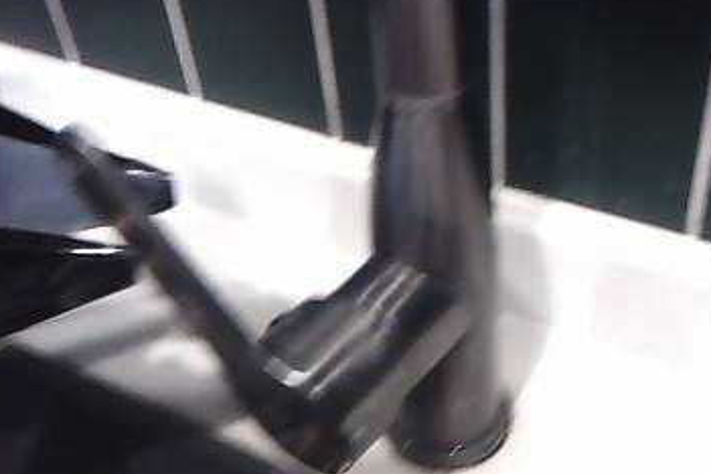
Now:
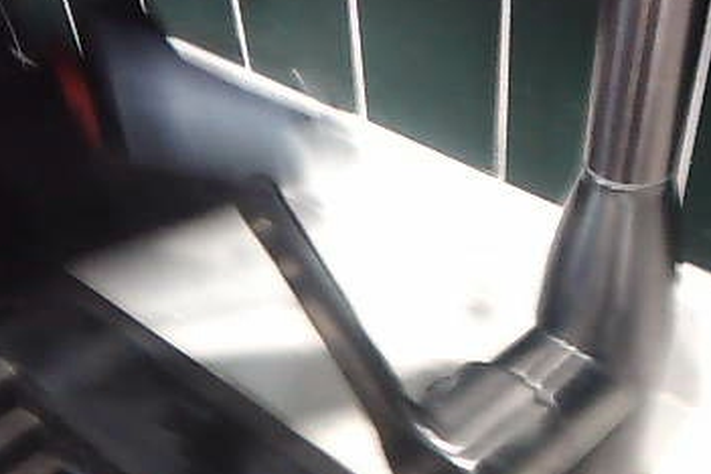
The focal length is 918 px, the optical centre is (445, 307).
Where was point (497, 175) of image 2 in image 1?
[334, 133]
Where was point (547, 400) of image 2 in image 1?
[386, 321]
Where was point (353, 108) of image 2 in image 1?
[187, 89]
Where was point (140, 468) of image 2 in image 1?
[12, 468]
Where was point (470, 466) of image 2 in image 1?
[317, 390]
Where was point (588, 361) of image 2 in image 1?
[421, 280]
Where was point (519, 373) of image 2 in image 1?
[357, 302]
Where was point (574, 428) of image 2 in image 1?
[416, 345]
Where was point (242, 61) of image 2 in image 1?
[70, 58]
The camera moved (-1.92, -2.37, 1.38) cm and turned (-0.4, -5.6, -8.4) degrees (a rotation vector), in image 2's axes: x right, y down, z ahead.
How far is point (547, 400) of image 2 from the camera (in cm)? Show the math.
Match in image 1: (386, 321)
Lens distortion: small
Corrected for the turn = (386, 321) rotated by (0.4, 5.6, 8.4) degrees = (475, 312)
Parallax in y = 312 - 400 = -88 px
Pixels from centre = 312 - 307 = 5 px
Depth = (focal length * move down - pixels from centre * move ahead) / parallax = (918 * (-2.37) - 5 * 1.38) / (-88) = (-2175.66 - 6.9) / (-88) = -2182.56 / (-88) = 24.8 cm
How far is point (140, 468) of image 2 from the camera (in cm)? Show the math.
Match in image 1: (12, 468)
Lens distortion: small
Corrected for the turn = (12, 468) rotated by (0.4, 5.6, 8.4) degrees = (100, 399)
Parallax in y = 399 - 468 = -69 px
Pixels from centre = 399 - 307 = 92 px
Depth = (focal length * move down - pixels from centre * move ahead) / parallax = (918 * (-2.37) - 92 * 1.38) / (-69) = (-2175.66 - 126.96) / (-69) = -2302.62 / (-69) = 33.4 cm
